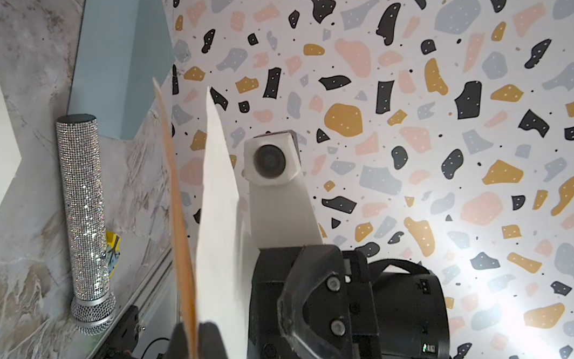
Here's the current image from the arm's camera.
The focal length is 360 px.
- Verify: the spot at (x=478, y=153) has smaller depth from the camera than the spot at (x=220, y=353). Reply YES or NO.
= NO
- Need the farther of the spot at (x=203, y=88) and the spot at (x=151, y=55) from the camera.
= spot at (x=203, y=88)
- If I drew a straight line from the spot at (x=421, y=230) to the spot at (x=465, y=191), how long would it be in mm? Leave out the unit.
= 94
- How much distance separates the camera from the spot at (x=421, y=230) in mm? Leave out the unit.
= 728
